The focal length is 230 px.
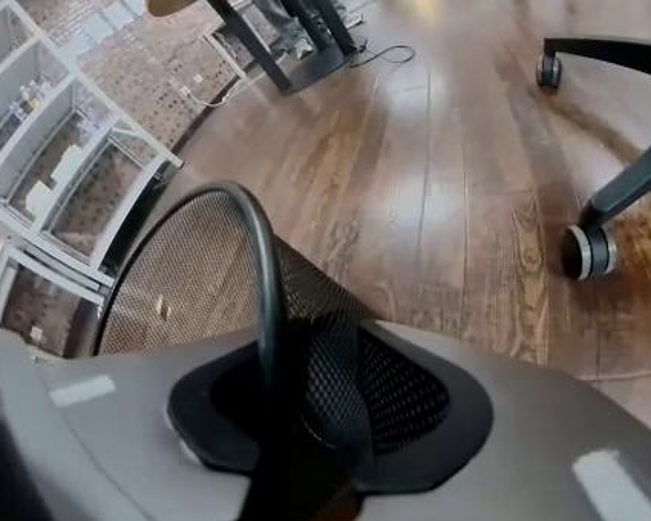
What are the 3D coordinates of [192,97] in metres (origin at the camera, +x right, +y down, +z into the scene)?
(-1.336, -1.507, 1.712)

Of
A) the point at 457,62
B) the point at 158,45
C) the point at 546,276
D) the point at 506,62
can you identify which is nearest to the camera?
the point at 546,276

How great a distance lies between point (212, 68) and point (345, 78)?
2.103 metres

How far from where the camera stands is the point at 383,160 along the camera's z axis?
16.20 inches

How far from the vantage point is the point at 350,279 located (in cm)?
35.7

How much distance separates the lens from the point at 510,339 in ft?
0.694

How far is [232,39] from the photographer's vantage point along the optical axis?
66.97 inches

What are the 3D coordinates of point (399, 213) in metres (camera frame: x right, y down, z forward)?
(0.117, -0.072, 0.350)

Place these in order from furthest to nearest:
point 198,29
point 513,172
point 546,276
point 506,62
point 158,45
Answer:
point 198,29, point 158,45, point 506,62, point 513,172, point 546,276

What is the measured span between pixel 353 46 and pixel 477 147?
0.842 m

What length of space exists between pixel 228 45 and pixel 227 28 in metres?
0.208

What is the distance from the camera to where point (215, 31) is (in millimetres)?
1532

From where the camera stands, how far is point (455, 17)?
1.585ft

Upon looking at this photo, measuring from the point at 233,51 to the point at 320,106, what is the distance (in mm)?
2280

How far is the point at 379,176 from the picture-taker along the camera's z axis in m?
0.402

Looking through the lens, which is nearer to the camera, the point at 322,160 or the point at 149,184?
the point at 322,160

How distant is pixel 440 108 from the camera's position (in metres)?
0.380

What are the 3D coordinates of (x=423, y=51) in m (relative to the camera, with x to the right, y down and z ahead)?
(0.304, -0.633, 0.491)

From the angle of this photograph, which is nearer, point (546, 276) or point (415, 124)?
point (546, 276)

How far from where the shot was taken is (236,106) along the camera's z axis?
1351 millimetres

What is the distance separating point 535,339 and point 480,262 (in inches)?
4.35

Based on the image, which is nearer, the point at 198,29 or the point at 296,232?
the point at 296,232

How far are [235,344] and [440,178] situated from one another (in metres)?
0.365
